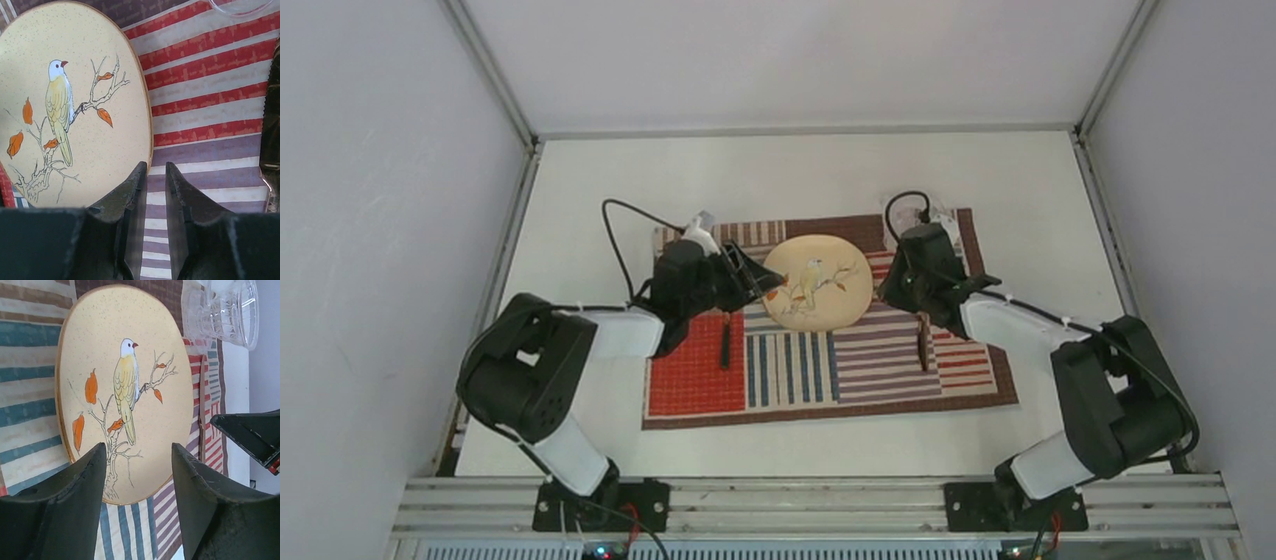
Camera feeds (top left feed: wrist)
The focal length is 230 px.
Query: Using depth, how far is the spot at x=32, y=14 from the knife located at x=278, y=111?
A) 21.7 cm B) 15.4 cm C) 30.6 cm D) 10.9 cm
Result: A) 21.7 cm
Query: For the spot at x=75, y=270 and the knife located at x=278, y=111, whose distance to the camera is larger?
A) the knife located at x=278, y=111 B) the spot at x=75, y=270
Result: A) the knife located at x=278, y=111
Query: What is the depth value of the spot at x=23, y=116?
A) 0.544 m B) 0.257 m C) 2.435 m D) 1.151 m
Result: B) 0.257 m
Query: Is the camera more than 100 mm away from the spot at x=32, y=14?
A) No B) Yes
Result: B) Yes
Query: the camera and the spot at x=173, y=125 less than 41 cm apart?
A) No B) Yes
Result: B) Yes
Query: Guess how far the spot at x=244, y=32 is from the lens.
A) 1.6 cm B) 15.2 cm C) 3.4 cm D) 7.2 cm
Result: B) 15.2 cm
